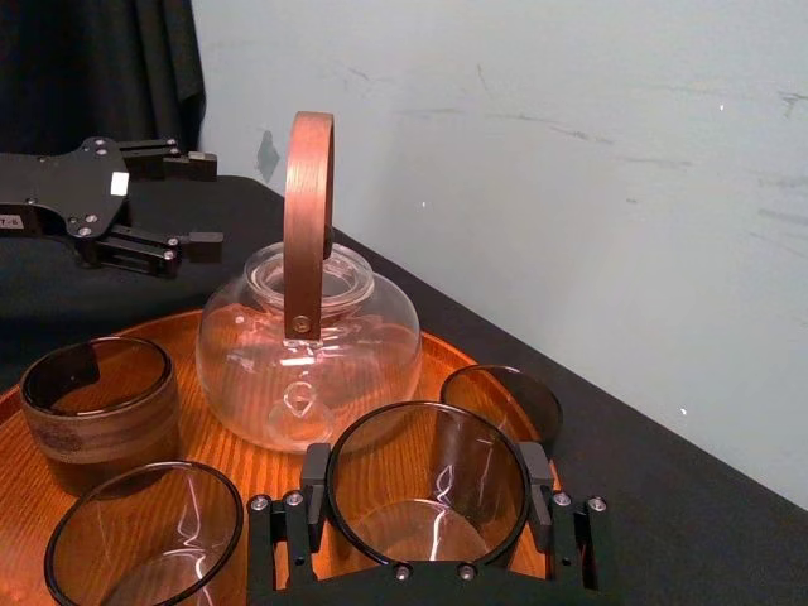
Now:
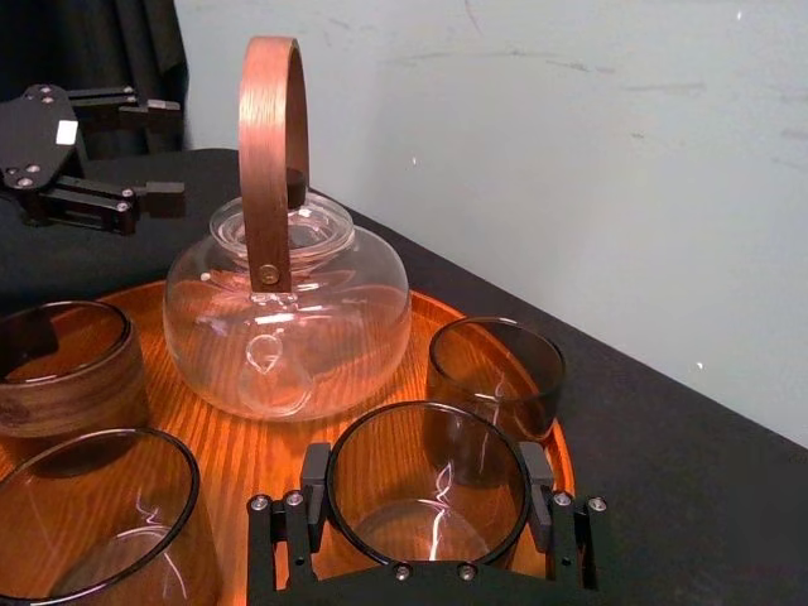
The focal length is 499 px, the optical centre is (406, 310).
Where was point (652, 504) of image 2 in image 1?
[636, 541]
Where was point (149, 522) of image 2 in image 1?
[186, 544]
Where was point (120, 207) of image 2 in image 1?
[167, 256]
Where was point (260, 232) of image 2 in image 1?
[297, 289]
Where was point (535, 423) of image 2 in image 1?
hidden
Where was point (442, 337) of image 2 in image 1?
[453, 380]
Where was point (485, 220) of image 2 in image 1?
[489, 264]
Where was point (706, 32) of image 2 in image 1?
[693, 117]
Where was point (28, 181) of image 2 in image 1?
[87, 230]
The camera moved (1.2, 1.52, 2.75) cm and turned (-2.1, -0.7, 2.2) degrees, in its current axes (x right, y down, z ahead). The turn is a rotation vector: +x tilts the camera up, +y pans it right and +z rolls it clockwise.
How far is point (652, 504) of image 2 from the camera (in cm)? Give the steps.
In image 1: (636, 541)
Lens distortion: small
Corrected for the turn = (636, 541) rotated by (2.1, 0.7, -2.2) degrees = (648, 511)
Shift in y = 511 − 504 = 7 px, too small to triangulate
Depth by eye ≈ 24.1 cm
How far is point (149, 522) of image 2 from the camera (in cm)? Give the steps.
In image 1: (186, 544)
Lens distortion: small
Corrected for the turn = (186, 544) rotated by (2.1, 0.7, -2.2) degrees = (205, 529)
Shift in x = 205 − 149 = 56 px
Pixels from centre = 205 − 406 = -201 px
Depth = (focal length × move right − pixels from centre × move ahead) ÷ shift = (499 × 1.2 − (-201) × 2.75) ÷ 56 = (598.8 − (-552.75)) ÷ 56 = 1151.55 ÷ 56 = 20.6 cm
